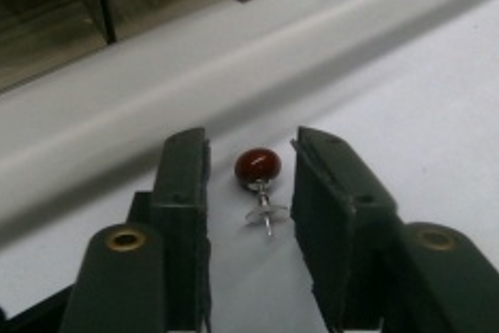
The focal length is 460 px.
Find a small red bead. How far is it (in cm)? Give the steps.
Location: (256, 167)
Edges: (235, 165), (280, 165)
Apparent size = 280 - 235 = 45 px
Physical size: about 1.1 cm
Depth = focal length * physical size / apparent size = 460 * 1.1 / 45 = 11.2 cm
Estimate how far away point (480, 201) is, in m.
0.119
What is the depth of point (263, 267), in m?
0.110
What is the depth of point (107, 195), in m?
0.116
